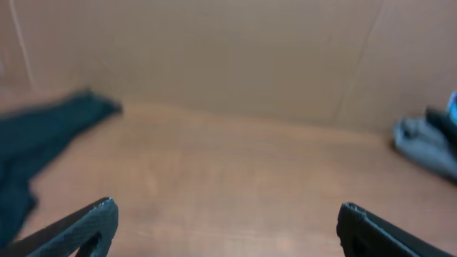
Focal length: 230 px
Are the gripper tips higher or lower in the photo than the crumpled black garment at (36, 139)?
In the photo, the gripper tips appear lower than the crumpled black garment at (36, 139).
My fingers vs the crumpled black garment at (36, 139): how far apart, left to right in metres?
Roughly 0.303m left for the crumpled black garment at (36, 139).
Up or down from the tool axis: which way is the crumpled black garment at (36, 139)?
In the tool frame, pointing straight at the crumpled black garment at (36, 139) requires the gripper to move down.
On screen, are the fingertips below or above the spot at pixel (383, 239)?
The fingertips appear above the spot at pixel (383, 239) in the camera image.
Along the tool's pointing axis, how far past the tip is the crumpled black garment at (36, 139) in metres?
0.244m along the approach axis.
